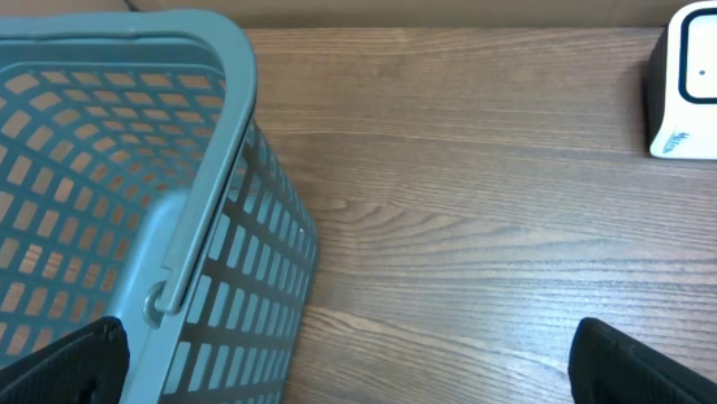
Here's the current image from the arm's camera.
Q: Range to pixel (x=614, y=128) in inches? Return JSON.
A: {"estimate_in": 17.8}
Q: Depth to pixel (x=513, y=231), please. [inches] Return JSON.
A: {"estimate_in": 17.2}
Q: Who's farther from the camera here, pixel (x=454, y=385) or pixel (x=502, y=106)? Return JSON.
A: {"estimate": "pixel (x=502, y=106)"}
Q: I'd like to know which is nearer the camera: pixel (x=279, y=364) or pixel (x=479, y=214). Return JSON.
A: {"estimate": "pixel (x=279, y=364)"}
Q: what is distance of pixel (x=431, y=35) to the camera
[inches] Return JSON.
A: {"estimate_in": 21.7}
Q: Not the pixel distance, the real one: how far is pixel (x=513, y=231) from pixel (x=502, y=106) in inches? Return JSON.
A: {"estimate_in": 5.9}
